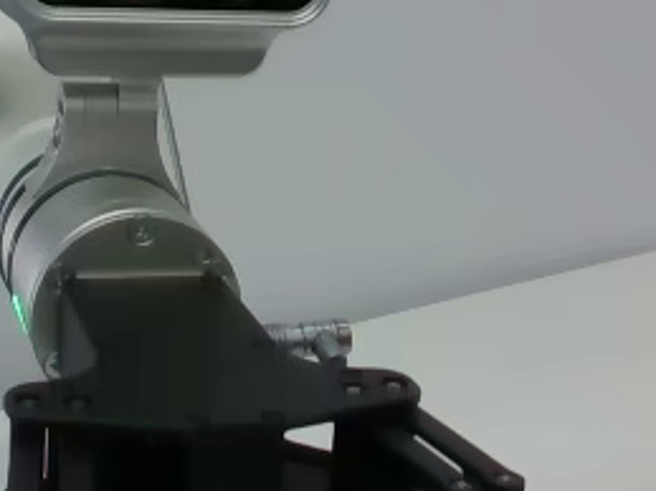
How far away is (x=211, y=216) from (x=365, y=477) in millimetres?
544

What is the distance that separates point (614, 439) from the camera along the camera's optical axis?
25.17 inches

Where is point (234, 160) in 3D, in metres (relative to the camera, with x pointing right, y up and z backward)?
(-0.054, 0.049, -0.888)

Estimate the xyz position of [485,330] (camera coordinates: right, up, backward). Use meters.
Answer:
(0.082, -0.045, -0.827)

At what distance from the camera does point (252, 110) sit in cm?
88.5

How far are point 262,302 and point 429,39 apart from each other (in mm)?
183

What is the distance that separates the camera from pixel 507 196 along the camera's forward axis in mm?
924

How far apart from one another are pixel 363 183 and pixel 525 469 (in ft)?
1.023

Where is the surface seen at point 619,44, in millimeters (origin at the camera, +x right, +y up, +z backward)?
(171, 119, -924)

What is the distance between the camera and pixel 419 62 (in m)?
0.901

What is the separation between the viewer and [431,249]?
91.9cm

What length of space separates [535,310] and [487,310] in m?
0.029

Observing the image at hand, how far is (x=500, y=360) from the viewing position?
77.1 centimetres

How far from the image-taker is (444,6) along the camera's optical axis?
899 mm

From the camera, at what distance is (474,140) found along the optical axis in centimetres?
91.5

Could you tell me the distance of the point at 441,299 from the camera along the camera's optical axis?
0.924m

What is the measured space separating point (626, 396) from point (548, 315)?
149 millimetres
